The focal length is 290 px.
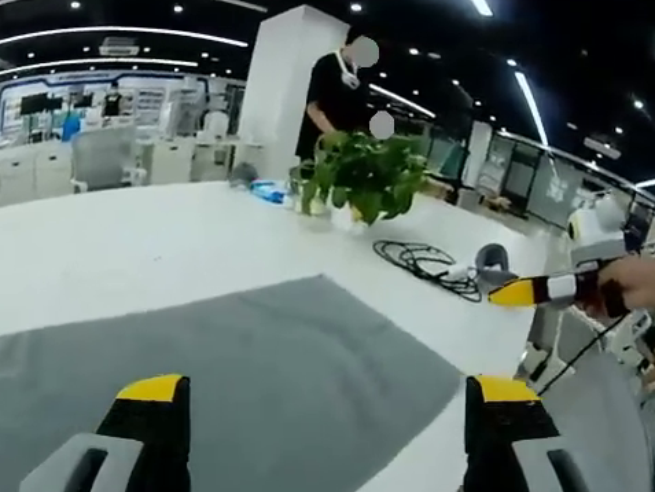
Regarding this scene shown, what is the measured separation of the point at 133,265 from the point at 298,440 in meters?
0.429

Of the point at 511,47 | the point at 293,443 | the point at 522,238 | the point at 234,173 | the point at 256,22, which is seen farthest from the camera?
the point at 256,22

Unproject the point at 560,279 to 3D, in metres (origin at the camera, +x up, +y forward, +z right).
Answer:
(-0.035, 0.228, 0.240)

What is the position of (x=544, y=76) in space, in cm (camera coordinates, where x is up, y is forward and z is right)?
(248.3, 279.2, 310.6)

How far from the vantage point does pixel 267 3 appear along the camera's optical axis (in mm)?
2950

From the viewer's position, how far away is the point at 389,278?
0.627 m

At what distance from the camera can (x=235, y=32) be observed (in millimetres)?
3952

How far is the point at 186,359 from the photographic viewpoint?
30.9 cm

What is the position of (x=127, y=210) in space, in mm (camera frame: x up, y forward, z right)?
(101, 691, -578)

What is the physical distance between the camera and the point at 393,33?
3.299m

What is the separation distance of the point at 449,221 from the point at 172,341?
123.8 cm

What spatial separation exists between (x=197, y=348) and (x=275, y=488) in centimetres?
20.4

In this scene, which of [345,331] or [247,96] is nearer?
[345,331]

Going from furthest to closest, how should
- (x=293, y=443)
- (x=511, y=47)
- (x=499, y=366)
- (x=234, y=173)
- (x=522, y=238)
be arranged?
1. (x=511, y=47)
2. (x=522, y=238)
3. (x=234, y=173)
4. (x=499, y=366)
5. (x=293, y=443)

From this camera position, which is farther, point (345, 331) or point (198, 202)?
point (198, 202)

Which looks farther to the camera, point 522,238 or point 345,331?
point 522,238

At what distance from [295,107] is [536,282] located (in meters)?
3.400

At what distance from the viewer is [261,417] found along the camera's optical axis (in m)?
0.263

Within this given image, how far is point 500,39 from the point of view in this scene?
8.237 ft

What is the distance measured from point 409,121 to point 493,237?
4.155 meters

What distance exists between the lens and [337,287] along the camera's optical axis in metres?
0.545

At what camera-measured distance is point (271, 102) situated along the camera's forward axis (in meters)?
3.194

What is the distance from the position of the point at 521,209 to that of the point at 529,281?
20.626 feet
